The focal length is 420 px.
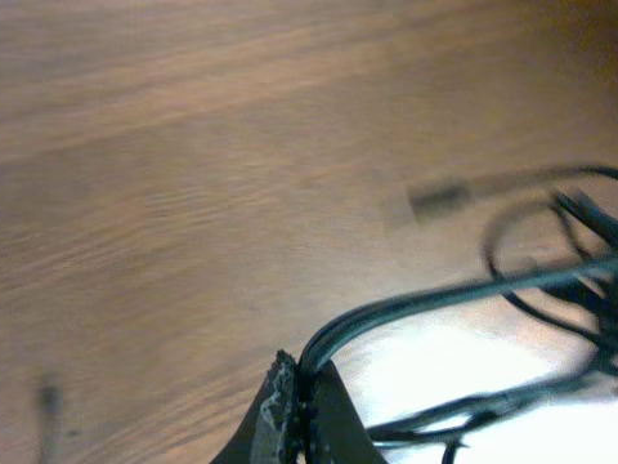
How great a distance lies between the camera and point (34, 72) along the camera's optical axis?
0.355 metres

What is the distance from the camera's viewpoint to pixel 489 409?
0.439 metres

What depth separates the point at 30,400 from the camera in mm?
310

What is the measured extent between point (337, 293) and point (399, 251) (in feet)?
0.275

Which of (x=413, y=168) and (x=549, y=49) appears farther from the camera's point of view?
(x=549, y=49)

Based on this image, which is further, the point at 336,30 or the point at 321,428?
the point at 336,30

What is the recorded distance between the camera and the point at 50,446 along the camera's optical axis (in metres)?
0.308

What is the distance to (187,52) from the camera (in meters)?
0.405

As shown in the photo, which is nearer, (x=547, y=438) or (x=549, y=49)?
(x=547, y=438)

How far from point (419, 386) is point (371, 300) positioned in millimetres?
98

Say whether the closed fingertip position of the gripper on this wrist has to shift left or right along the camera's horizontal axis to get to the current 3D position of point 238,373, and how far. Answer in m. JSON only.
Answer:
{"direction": "left", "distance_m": 0.060}

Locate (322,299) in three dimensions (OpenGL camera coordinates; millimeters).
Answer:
(13, -65, -401)

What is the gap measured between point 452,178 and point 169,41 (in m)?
0.333

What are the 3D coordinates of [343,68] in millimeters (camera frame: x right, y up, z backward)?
(38, 180, -461)

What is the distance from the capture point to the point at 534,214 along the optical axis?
1.683 feet

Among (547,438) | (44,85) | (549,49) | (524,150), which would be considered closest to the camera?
(44,85)

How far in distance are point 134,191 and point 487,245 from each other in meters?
0.378

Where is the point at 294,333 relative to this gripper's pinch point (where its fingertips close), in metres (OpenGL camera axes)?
(-0.013, -0.059, -0.290)

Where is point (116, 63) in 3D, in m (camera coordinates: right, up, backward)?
(-0.175, 0.153, -0.380)

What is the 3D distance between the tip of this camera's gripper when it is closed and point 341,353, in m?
0.312

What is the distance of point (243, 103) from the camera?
1.356 ft

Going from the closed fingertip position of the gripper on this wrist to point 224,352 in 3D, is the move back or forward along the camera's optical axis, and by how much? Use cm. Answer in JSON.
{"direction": "forward", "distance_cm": 26.7}

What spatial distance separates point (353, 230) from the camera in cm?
42.6

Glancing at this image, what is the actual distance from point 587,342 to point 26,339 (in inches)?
23.12

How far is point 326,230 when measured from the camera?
0.416 meters

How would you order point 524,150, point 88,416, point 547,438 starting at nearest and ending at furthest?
point 88,416, point 547,438, point 524,150

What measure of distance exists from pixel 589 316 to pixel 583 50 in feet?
1.278
